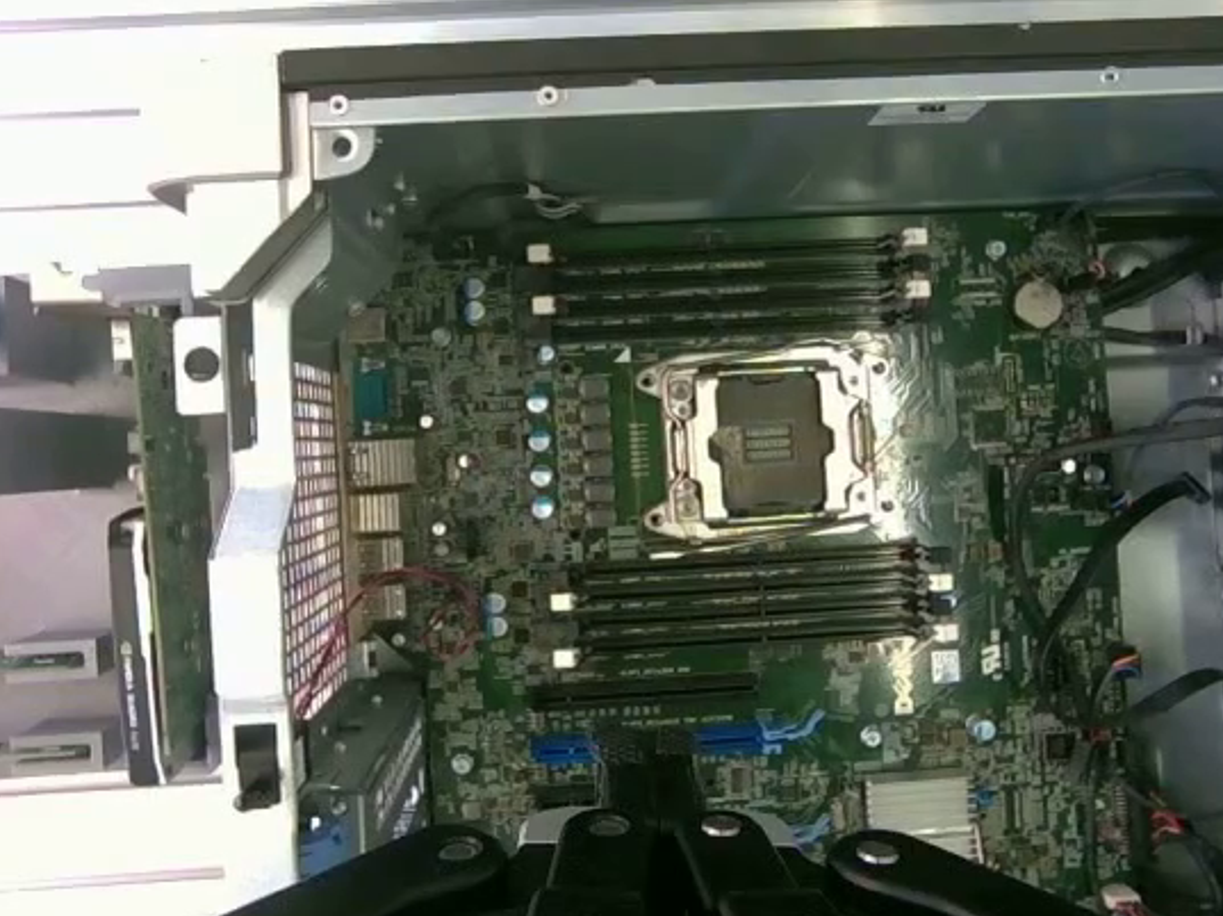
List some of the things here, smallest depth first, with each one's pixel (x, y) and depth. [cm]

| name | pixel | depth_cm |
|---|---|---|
| black cable | [1105, 543] | 34.7 |
| black memory slot | [563, 696] | 35.6 |
| green circuit board | [538, 452] | 36.0 |
| black memory slot | [896, 623] | 36.1 |
| silver CPU socket | [784, 438] | 36.1 |

